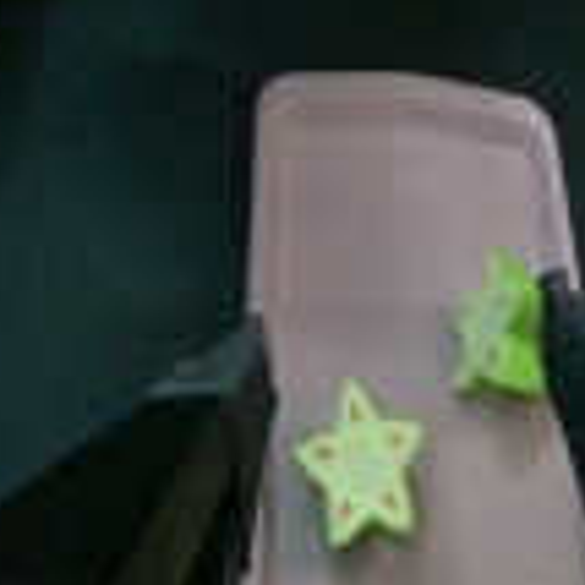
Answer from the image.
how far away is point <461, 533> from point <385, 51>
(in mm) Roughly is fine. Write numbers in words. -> One hundred eighty-four millimetres.
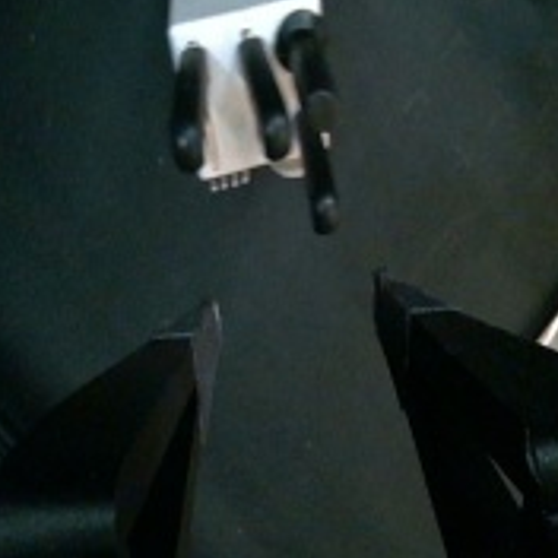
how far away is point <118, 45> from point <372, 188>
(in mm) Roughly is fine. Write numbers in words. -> One hundred ninety-six millimetres.
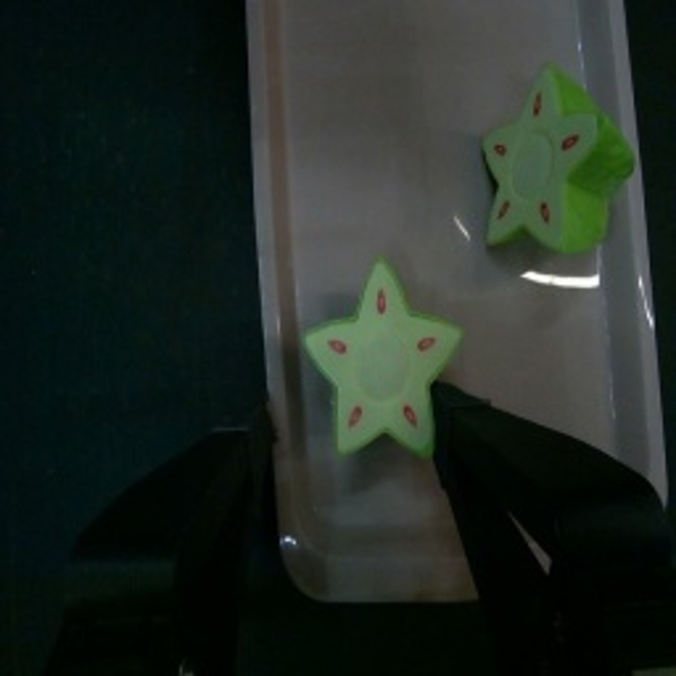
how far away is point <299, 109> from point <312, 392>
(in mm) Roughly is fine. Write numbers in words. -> Seventy-nine millimetres.
